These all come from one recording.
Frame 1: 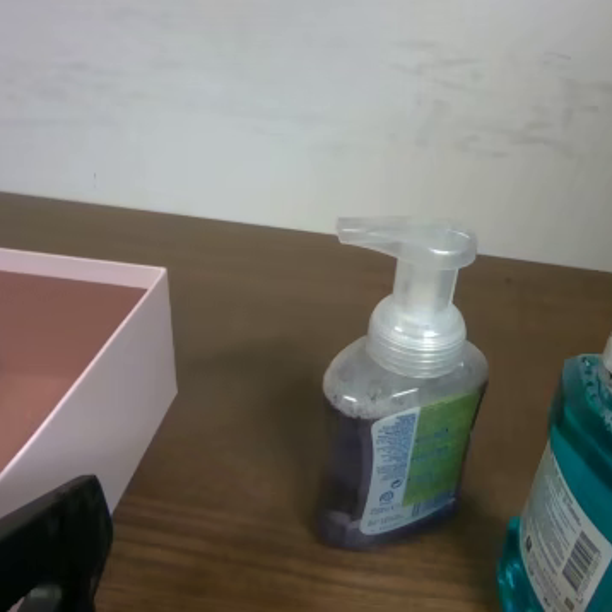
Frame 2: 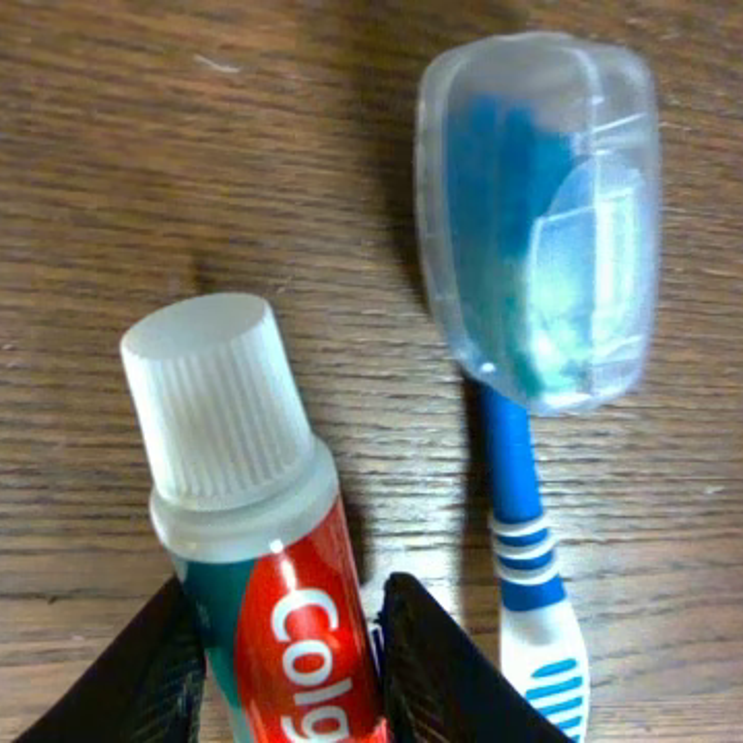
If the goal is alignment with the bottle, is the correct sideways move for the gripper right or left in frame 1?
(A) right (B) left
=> A
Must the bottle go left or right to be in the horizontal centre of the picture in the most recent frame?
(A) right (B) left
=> A
